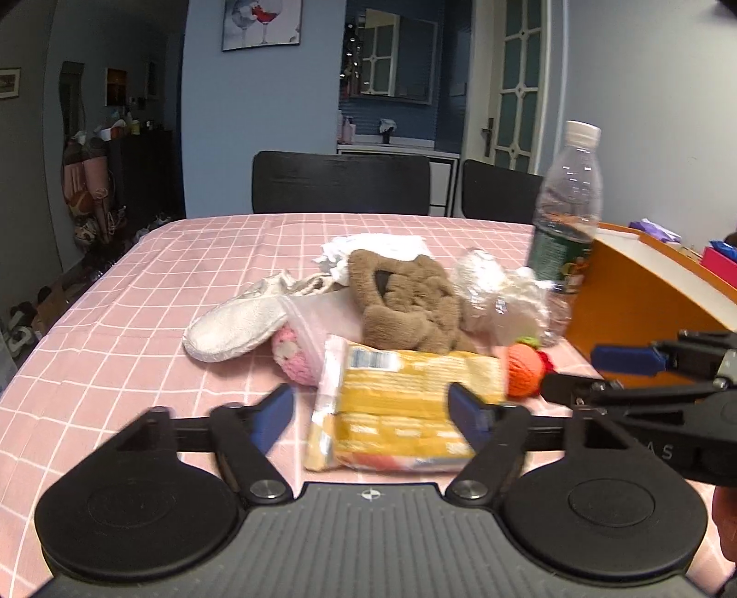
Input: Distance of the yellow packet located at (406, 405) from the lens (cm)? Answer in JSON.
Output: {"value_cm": 21.3}
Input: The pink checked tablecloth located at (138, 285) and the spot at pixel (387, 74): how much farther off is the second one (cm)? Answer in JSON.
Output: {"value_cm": 173.5}
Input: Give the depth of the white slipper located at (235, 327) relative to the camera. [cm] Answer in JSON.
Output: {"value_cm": 28.9}
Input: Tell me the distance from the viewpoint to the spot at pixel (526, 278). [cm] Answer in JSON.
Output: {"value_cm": 28.9}
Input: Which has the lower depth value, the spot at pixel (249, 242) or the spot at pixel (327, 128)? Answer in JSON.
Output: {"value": "spot at pixel (249, 242)"}
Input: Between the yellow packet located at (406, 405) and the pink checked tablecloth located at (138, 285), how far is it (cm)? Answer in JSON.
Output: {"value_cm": 39.7}
